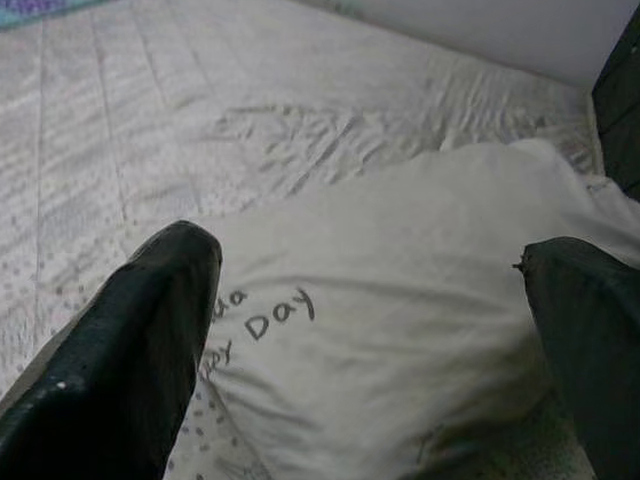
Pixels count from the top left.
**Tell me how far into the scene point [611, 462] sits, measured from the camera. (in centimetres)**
7.5 cm.

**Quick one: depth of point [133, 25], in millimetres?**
1086 mm.

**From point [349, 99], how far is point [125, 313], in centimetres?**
97.6 cm.

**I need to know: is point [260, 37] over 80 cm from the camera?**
Yes.

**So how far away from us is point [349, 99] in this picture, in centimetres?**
98.8 cm.

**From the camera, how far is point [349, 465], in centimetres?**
31.0 cm.

